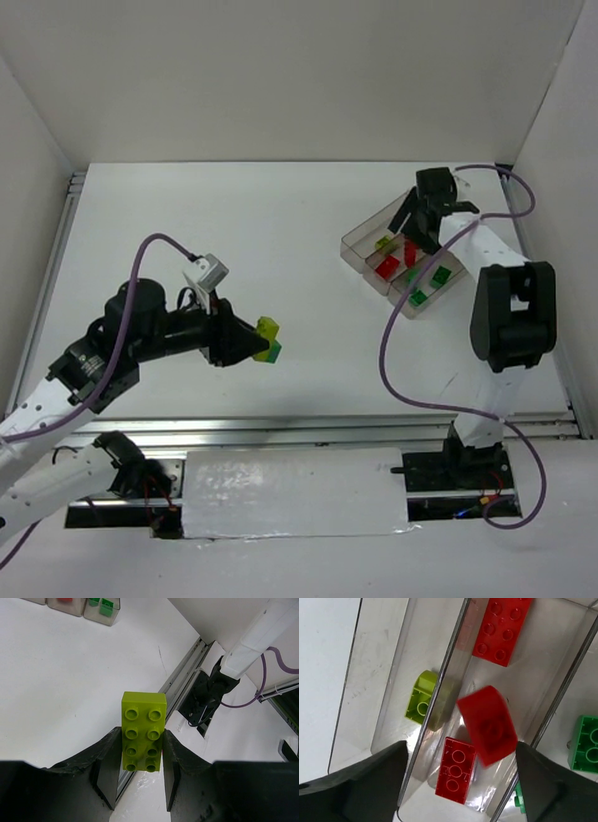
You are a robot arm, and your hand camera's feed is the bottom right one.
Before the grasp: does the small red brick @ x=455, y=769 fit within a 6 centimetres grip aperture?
Yes
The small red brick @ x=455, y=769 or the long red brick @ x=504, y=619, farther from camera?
The small red brick
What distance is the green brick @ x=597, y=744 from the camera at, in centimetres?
About 18.2 centimetres
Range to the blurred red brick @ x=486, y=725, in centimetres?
About 17.6 centimetres
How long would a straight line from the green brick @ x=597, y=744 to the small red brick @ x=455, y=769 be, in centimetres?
About 12.4 centimetres
